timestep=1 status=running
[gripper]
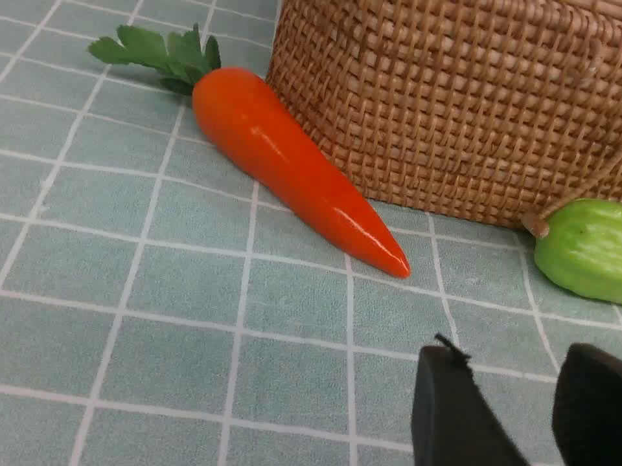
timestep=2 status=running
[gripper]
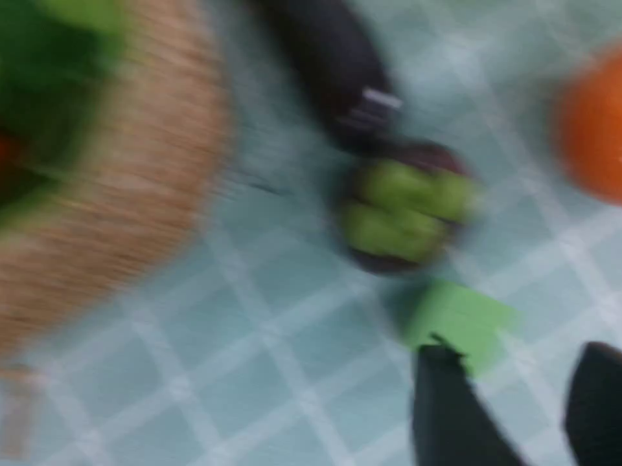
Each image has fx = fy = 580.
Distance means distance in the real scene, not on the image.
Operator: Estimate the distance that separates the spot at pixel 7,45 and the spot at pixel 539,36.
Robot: About 25.1 cm.
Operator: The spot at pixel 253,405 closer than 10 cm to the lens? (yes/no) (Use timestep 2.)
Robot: No.
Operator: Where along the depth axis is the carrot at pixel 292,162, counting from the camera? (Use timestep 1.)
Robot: I'd estimate 29.1 cm.
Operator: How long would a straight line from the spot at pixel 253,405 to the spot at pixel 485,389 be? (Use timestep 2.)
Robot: Roughly 11.2 cm.
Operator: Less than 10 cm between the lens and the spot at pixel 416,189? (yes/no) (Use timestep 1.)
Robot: No.
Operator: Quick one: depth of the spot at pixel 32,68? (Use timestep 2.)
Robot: Around 24.6 cm.
